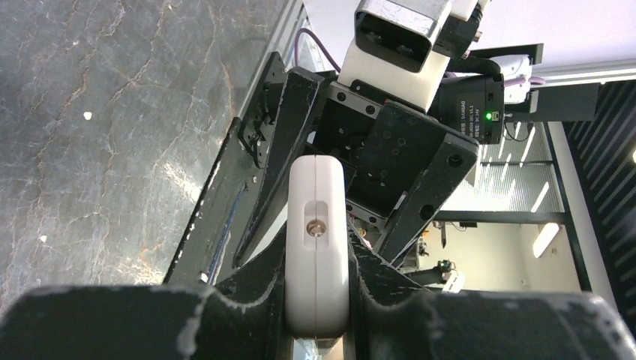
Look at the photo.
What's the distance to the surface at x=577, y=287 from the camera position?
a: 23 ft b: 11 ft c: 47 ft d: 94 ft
b

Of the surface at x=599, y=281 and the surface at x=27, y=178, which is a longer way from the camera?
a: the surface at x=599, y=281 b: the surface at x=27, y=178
a

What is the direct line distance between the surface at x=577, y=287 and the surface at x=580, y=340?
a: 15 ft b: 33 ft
a

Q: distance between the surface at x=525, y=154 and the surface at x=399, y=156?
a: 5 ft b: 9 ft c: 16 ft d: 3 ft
c

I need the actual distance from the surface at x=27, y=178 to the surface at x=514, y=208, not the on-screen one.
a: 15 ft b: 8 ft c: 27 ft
a

